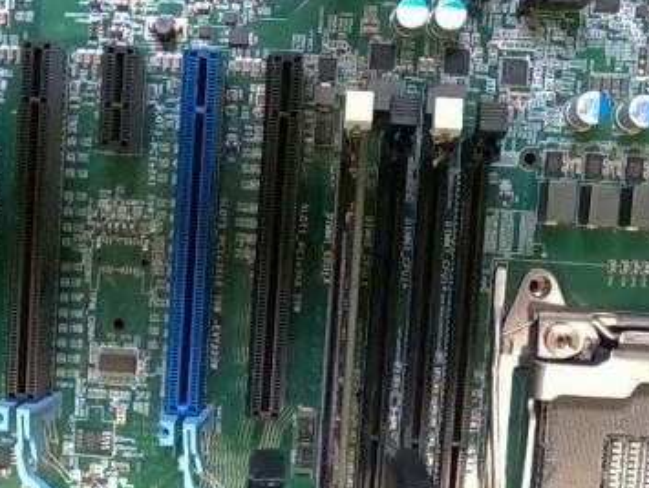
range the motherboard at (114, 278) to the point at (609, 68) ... 136 millimetres.
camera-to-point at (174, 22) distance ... 180 millimetres.
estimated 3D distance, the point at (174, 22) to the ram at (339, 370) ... 97 millimetres.
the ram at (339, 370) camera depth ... 183 millimetres.
